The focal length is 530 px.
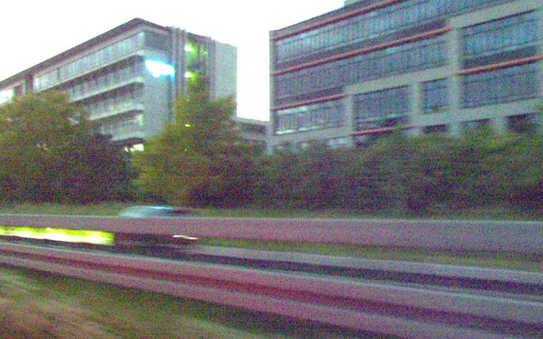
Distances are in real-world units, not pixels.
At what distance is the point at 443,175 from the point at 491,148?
9.70 feet

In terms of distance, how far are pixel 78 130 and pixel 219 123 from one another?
3406 cm

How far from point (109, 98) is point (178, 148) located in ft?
137

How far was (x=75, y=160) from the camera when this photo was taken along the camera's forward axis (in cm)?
5663

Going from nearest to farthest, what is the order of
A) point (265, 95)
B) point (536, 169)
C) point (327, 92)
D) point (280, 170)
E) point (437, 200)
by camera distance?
point (536, 169), point (437, 200), point (280, 170), point (327, 92), point (265, 95)

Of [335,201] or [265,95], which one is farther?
[265,95]

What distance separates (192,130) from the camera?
126 ft

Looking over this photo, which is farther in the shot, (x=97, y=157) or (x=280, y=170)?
(x=97, y=157)

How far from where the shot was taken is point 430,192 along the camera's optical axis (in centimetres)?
2816

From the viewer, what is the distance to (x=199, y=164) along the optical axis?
37260 millimetres

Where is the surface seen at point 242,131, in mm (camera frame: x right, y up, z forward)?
(-1945, 2629, 39498)

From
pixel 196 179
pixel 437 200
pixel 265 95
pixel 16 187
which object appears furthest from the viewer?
pixel 16 187

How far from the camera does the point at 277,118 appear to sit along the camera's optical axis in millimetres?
52869

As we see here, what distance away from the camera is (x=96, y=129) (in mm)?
63922

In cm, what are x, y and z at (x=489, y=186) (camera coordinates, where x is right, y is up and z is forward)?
(1122, -86, 2618)

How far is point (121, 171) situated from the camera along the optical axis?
5551cm

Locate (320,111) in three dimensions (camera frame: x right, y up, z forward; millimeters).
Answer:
(4562, 5073, 48241)

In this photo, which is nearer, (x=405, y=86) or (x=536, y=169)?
(x=536, y=169)

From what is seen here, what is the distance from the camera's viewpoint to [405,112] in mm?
41399

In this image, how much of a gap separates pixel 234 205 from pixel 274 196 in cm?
487

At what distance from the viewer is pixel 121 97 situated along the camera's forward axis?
73.1 m

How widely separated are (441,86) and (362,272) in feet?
108

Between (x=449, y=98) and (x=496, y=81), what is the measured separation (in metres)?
3.62
